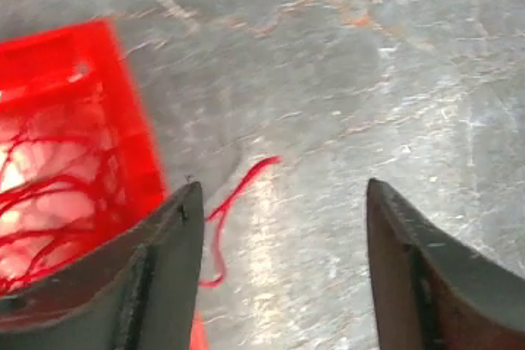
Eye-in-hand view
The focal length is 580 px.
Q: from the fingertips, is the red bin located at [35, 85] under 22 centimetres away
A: yes
